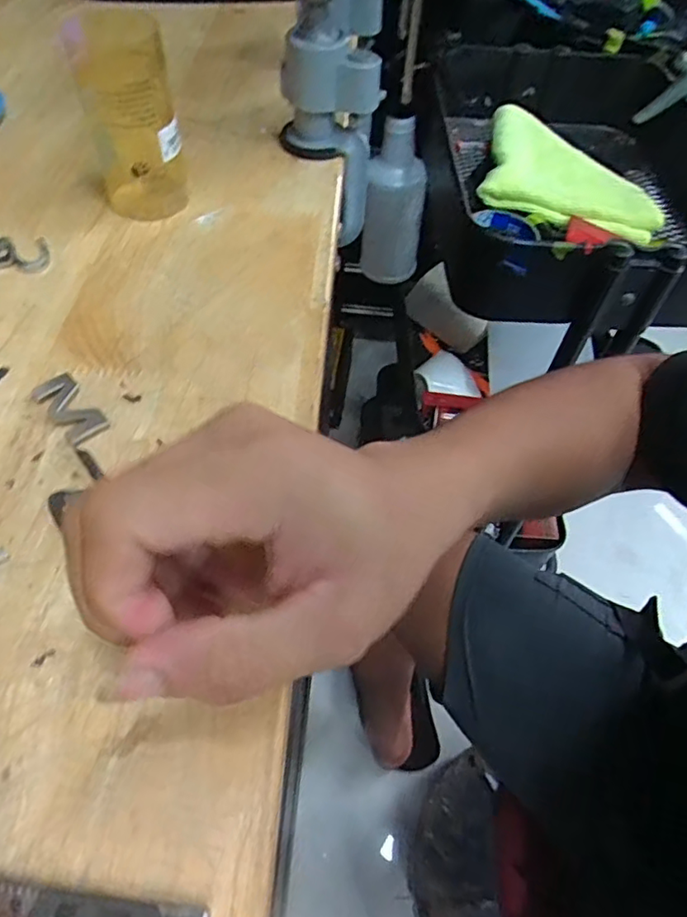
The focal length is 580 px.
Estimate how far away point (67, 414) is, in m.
0.277
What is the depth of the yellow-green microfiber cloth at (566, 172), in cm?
66.5
